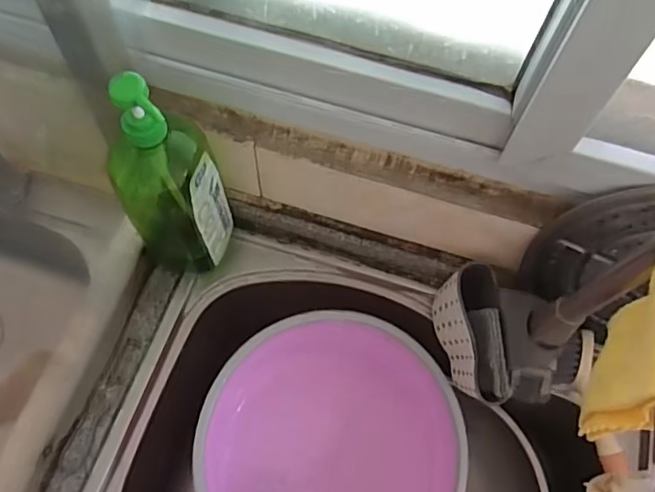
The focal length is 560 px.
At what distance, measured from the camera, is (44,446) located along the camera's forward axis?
55.8 cm

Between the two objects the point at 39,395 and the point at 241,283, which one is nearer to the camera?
the point at 39,395

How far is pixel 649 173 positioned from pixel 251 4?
375 mm

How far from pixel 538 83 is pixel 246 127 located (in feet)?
0.970

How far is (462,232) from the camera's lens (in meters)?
0.621

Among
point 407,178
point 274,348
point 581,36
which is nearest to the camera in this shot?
point 581,36

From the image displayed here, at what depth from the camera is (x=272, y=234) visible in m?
0.690

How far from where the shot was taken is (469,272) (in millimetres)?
632

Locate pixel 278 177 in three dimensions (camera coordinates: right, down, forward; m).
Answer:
(-0.058, -0.081, 0.658)

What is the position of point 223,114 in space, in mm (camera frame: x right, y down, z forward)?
(-109, -138, 583)

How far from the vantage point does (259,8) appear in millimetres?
496

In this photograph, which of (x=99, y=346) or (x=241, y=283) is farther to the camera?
(x=241, y=283)

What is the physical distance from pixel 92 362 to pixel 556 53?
53.3 centimetres

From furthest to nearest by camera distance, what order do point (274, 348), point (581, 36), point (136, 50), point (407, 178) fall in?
point (274, 348), point (407, 178), point (136, 50), point (581, 36)

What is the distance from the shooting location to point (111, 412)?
61.6cm

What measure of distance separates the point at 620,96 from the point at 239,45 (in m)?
0.344

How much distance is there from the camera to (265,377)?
2.132 ft

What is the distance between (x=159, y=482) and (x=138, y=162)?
0.451 m

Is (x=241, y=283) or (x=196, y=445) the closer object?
(x=196, y=445)

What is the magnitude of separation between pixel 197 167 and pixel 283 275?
0.220 metres

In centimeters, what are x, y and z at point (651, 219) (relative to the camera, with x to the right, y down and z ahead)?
(29.3, -2.4, 50.2)

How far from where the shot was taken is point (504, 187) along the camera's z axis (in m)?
0.561

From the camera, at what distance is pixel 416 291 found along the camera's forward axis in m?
0.681
